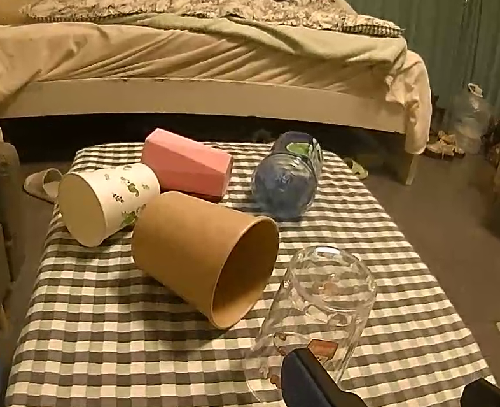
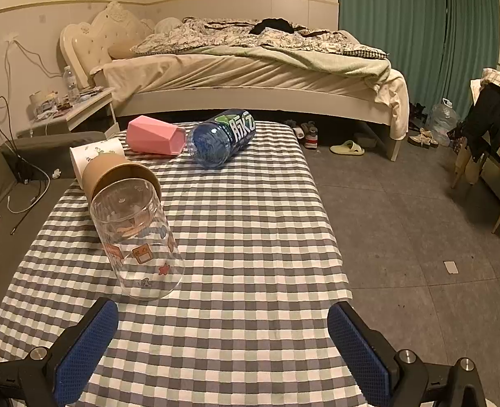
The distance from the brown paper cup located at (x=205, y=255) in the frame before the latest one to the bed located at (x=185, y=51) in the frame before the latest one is 50.3in.
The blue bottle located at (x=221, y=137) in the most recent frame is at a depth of 14.3in.
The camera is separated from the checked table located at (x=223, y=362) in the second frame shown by 6.8in.
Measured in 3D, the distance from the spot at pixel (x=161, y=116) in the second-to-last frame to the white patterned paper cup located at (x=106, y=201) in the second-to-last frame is 57.8in.
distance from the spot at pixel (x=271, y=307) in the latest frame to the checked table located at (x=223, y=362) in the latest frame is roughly 2.6in
